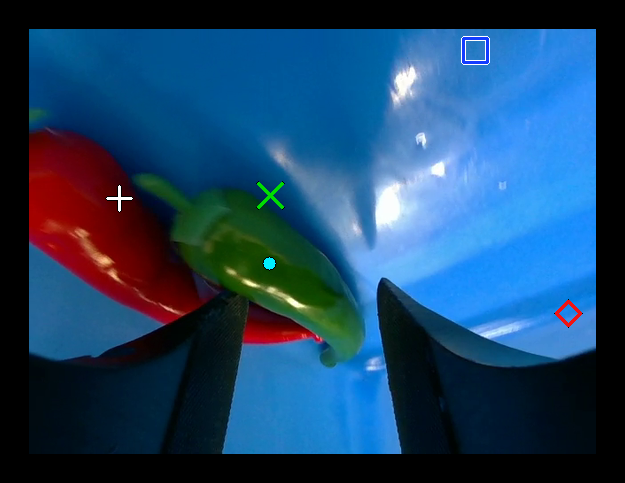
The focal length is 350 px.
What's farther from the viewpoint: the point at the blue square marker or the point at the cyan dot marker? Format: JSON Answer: {"answer": "point at the cyan dot marker"}
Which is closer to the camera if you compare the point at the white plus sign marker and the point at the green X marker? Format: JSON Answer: {"answer": "point at the white plus sign marker"}
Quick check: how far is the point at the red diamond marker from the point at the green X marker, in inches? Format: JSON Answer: {"answer_in": 7.5}
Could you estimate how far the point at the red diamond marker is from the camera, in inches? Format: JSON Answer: {"answer_in": 7.9}
